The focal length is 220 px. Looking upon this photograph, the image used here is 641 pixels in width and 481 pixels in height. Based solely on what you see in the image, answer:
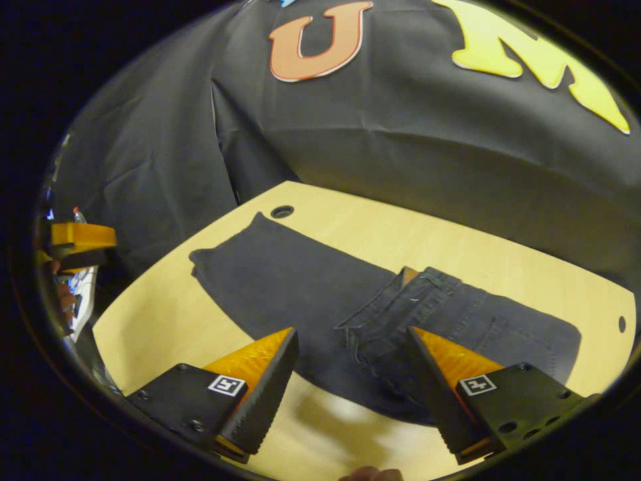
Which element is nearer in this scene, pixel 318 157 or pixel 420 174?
pixel 420 174

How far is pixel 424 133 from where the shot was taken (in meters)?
0.264

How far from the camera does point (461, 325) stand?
0.493ft

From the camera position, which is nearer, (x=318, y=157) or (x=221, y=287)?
(x=221, y=287)

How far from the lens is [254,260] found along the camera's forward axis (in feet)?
1.017

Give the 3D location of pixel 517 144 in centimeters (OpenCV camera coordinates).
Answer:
(27.1, -16.3, 17.2)

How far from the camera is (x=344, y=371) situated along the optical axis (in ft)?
0.518

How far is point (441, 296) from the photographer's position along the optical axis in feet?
0.602

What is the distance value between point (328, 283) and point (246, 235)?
19.7 centimetres

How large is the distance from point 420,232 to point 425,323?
0.202m

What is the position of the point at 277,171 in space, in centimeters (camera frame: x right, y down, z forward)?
(-11.9, -20.7, 53.5)

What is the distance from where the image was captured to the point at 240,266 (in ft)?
0.996

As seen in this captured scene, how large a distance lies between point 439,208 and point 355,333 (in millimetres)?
289

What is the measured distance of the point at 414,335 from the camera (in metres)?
0.122

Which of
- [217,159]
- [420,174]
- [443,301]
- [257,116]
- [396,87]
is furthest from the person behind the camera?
[217,159]

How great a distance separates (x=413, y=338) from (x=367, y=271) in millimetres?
143

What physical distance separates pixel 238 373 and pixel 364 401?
12.1 cm

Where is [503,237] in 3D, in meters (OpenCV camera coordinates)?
(0.322, -0.009, 0.277)

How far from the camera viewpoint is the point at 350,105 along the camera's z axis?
30.0 centimetres

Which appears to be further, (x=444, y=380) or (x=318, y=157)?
(x=318, y=157)

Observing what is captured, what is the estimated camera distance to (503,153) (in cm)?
19.9

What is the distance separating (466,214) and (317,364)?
34.7 centimetres

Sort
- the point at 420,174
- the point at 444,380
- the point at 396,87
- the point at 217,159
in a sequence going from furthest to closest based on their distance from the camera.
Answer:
the point at 217,159, the point at 420,174, the point at 396,87, the point at 444,380
